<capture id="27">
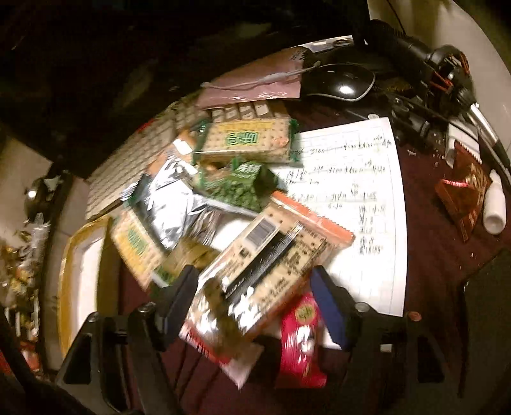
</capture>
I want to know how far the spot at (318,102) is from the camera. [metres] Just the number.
0.178
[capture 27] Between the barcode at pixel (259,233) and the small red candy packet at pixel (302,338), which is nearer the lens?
small red candy packet
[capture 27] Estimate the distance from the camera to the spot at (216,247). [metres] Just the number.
0.157
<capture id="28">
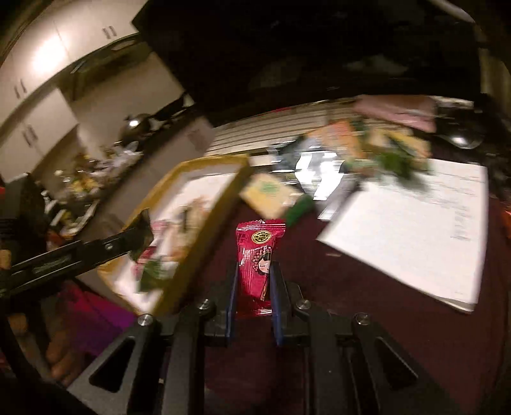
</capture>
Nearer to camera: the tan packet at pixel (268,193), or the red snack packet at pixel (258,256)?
red snack packet
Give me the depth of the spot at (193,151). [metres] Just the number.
1.133
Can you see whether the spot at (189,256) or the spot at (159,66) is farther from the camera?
spot at (159,66)
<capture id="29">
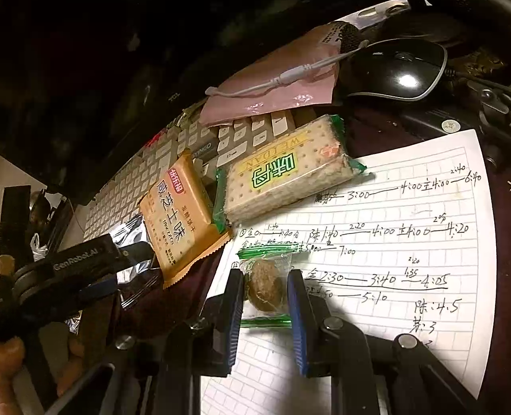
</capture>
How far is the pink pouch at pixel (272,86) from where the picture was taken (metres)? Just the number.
0.181
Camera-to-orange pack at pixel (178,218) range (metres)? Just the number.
0.190
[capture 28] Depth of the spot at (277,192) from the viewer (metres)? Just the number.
0.220
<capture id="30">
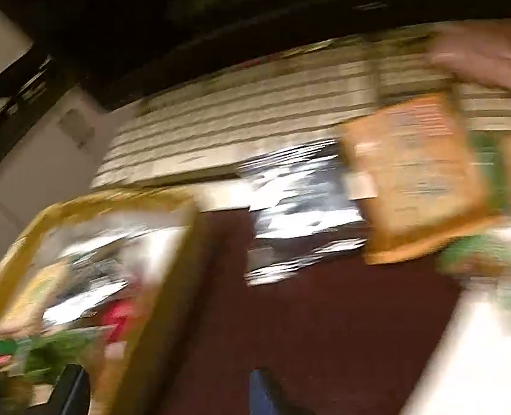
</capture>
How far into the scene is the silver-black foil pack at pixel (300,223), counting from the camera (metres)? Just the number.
0.216
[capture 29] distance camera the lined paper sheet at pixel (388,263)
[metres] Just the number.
0.098
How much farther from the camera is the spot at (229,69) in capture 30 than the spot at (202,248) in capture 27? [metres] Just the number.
0.218
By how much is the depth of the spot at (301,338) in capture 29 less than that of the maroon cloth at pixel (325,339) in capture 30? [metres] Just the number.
0.109
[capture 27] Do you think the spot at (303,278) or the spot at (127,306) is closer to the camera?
spot at (303,278)
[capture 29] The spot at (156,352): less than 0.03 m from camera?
Nope
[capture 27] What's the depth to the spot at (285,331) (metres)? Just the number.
0.107
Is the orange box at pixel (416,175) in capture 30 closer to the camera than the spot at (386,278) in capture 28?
Nope
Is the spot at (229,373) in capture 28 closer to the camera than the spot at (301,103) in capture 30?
Yep
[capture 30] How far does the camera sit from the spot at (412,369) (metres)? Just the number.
0.148
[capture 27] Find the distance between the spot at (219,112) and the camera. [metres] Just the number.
0.206
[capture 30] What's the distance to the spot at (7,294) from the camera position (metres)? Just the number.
0.274
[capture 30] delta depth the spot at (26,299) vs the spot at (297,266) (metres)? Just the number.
0.036
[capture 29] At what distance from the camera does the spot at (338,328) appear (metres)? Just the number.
0.069
